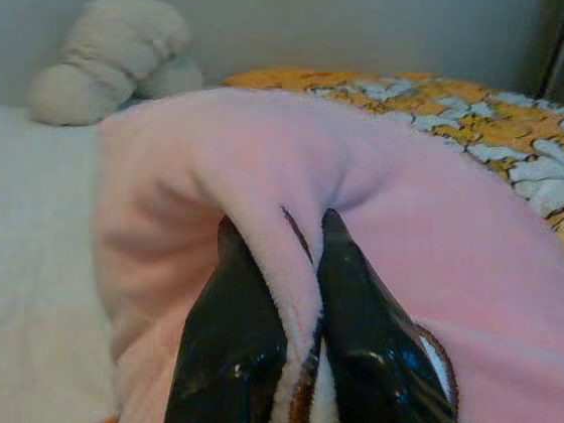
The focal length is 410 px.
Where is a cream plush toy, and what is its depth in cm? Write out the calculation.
Pixel: (114, 54)
Edges: (33, 79), (188, 28)
Size in the image = √((188 − 33)² + (79 − 28)²) = 163 px
Actual size ≈ 38.0 cm
Depth = focal length × actual size ÷ size in the image = 410 × 38.0 ÷ 163 = 95.6 cm
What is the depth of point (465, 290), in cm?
10.7
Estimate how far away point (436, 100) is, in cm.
109.6
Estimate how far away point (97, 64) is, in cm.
93.6
